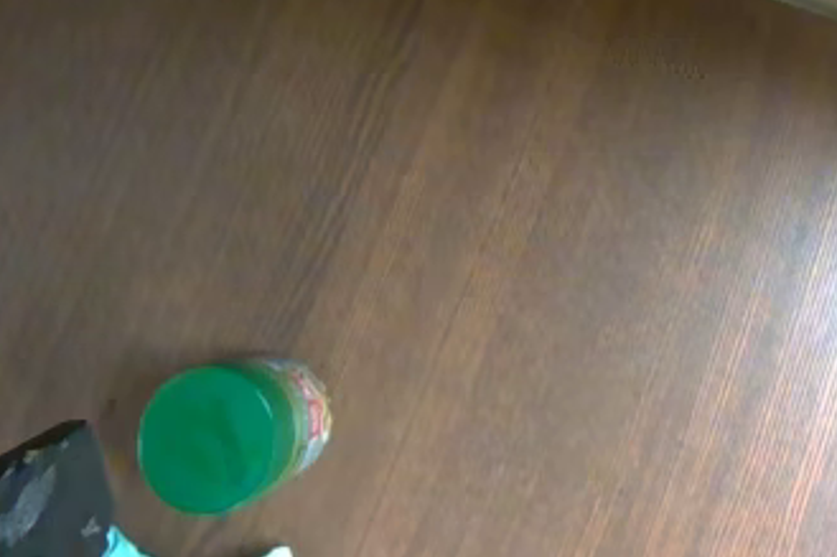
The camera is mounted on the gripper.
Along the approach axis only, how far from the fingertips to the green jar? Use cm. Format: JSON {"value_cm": 21.8}
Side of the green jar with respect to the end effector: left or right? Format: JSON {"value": "left"}
